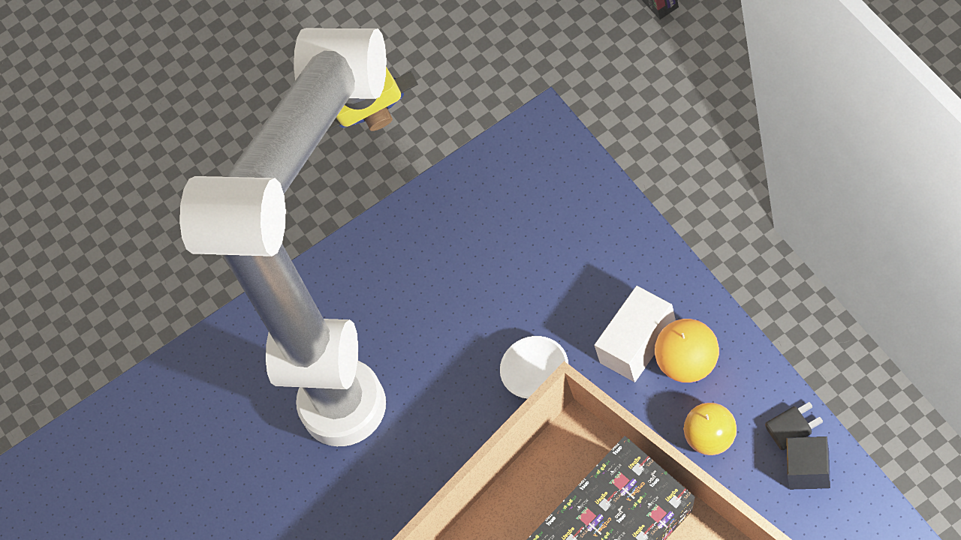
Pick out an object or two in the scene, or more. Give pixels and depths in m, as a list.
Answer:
- cube [808,463]: 2.435 m
- bowl [530,364]: 2.604 m

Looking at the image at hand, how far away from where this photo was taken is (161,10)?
390.5 centimetres

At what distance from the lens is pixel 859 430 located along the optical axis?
3280 mm

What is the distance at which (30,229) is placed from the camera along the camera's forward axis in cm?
373.6

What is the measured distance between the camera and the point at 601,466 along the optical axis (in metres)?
2.44

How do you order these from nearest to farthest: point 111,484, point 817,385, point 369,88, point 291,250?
point 369,88, point 111,484, point 817,385, point 291,250

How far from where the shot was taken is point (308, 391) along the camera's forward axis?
2524 mm

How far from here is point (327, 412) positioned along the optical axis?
2.57 m

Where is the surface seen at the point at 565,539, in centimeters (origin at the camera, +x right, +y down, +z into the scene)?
(9.4, 29.7, 240.9)

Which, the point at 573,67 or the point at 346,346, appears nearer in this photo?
the point at 346,346

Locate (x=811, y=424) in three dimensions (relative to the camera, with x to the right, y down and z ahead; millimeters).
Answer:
(377, 176, 2492)

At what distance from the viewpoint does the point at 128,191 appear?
3734mm

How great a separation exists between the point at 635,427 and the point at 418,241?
41.7 centimetres

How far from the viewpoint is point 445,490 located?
8.100 feet

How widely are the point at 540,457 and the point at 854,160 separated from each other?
66.4 centimetres

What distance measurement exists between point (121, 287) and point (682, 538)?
1.47 m

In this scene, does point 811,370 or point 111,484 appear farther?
point 811,370

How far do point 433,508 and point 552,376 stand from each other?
8.13 inches
